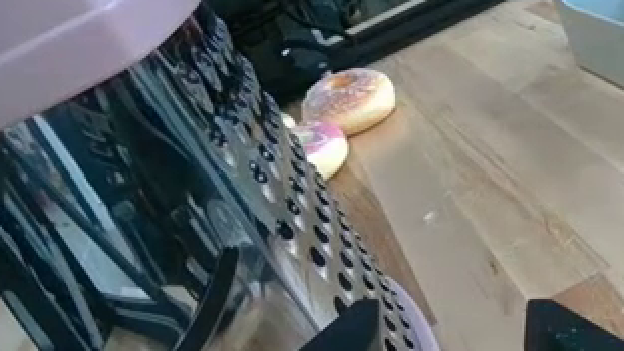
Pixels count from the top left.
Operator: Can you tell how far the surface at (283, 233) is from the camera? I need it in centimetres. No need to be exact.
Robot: 20 centimetres
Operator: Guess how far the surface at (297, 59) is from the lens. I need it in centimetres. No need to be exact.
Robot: 75 centimetres
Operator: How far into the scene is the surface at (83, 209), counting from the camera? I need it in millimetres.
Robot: 183 millimetres
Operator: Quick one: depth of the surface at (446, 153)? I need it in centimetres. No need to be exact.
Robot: 47 centimetres
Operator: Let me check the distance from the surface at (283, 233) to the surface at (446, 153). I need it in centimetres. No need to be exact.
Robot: 29 centimetres
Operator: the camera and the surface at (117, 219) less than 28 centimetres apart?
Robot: yes
